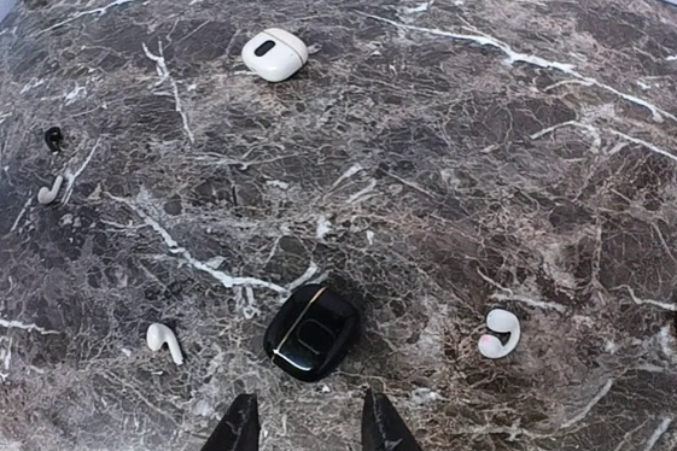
### So is the white pebble-shaped charging case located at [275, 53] left of the fingers, or right of them?
Left, no doubt.

### tcp to the white stemmed earbud located at [47, 195] along the approach axis, how far
(in centimetres)
Still 23.3 centimeters.

### Along the tool's pointing axis, how far past the tip is the white pebble-shaped charging case? (in centimetres)
Estimated 26.9 centimeters.

### On which side, left or right, of the fingers is the white stemmed earbud located at [47, 195]?
Left!

